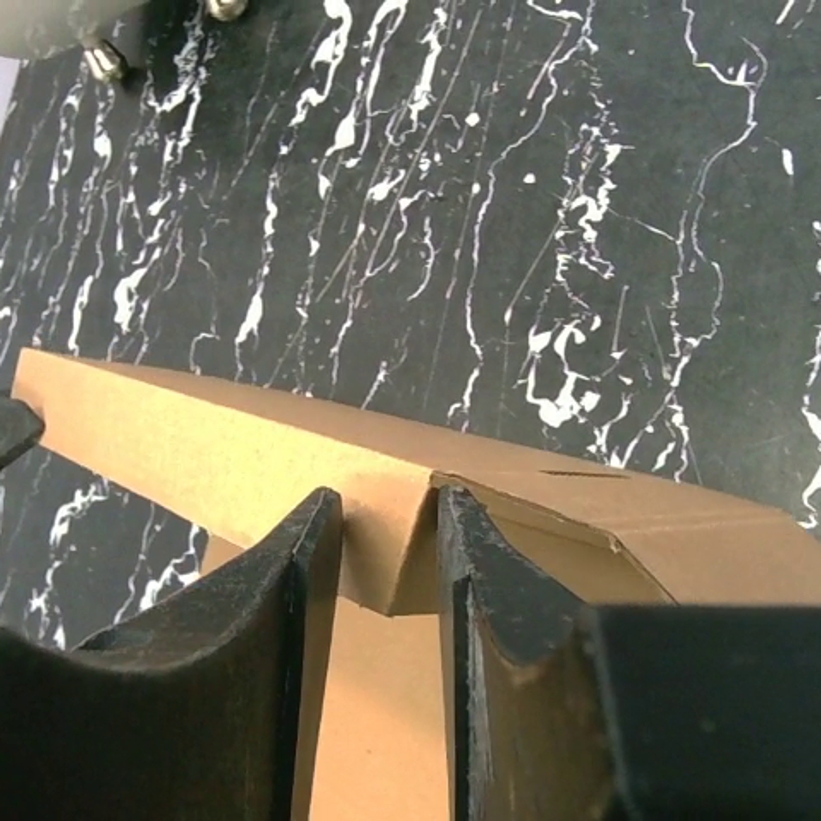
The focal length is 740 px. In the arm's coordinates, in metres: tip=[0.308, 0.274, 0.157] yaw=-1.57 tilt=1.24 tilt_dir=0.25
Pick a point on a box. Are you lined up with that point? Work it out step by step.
Box: pixel (223, 448)
Where the gripper would land if lowered vertically: (384, 505)
Offset right in the image ≈ -0.052 m
Offset up in the image ≈ 0.020 m
Image right, in the arm's axes = (cos(yaw), sin(yaw)) = (cos(-1.57), sin(-1.57)) = (0.001, -1.000)
Image up, in the arm's axes = (-sin(yaw), cos(yaw)) = (1.000, 0.001)
Move = offset right * image right + offset up * image up = -0.052 * (0.001, -1.000) + 0.020 * (1.000, 0.001) = (0.020, 0.052) m
Target = tip + move = (0.308, 0.274) + (0.020, 0.052) = (0.328, 0.326) m
Length of the move = sqrt(0.020^2 + 0.052^2) = 0.056 m
Lined up (within 0.02 m)? 0.056 >= 0.02, so no
